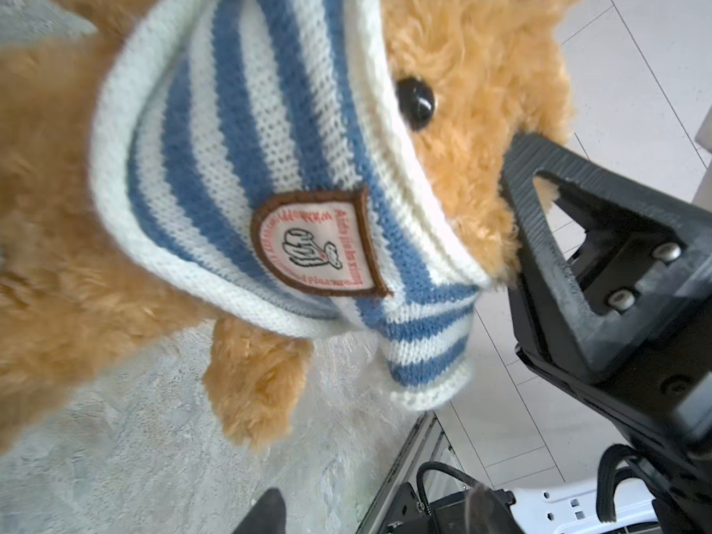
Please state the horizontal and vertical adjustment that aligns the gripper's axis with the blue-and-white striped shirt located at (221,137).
The in-plane displacement from the gripper axis to the blue-and-white striped shirt located at (221,137) amounts to 34 millimetres left and 81 millimetres up.
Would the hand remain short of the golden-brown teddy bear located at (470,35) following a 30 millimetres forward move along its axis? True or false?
true
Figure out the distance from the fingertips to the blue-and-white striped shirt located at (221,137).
Something like 92 millimetres.
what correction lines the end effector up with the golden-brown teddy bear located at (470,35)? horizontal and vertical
Move the gripper 25 millimetres right and 102 millimetres up.
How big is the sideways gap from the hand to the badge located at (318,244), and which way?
Should be 13 millimetres left.
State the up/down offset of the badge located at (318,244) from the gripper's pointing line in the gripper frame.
Should be 59 millimetres up.
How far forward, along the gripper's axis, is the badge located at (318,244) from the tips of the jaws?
Approximately 22 millimetres.
